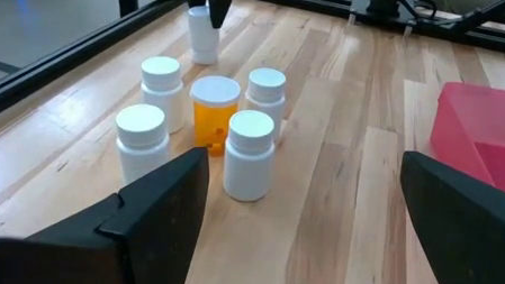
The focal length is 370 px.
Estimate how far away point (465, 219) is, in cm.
7.8
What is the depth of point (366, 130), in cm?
41.9
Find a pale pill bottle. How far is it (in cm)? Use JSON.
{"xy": [144, 142], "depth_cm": 26.9}
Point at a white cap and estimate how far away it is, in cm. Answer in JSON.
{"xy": [142, 118], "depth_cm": 27.5}
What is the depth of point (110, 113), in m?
0.387
